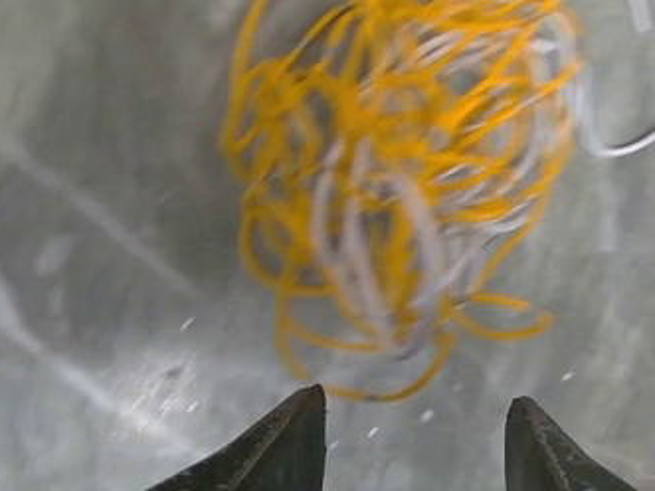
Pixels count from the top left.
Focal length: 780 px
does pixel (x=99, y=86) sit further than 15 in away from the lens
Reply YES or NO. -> NO.
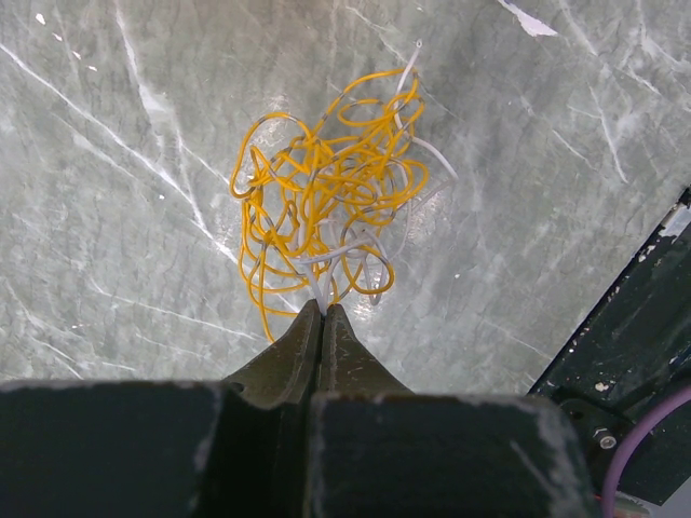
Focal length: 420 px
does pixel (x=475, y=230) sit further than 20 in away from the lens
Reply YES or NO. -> NO.
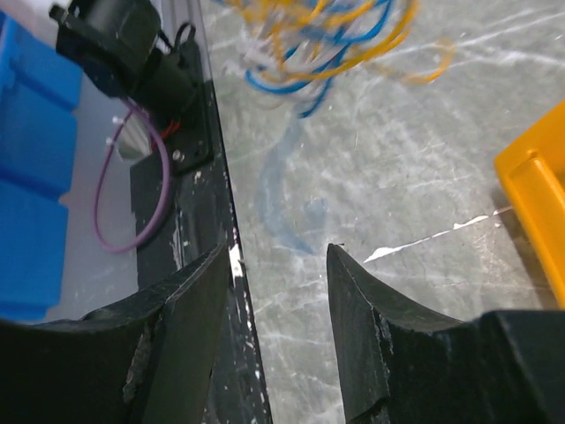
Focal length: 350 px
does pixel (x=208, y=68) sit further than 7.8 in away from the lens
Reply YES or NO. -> YES.
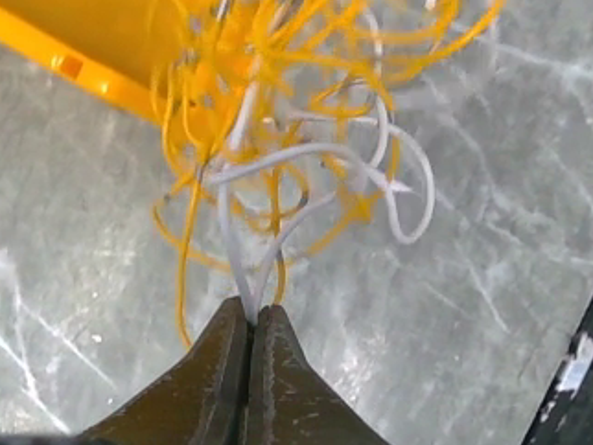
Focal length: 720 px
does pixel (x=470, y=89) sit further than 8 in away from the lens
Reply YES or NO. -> YES.
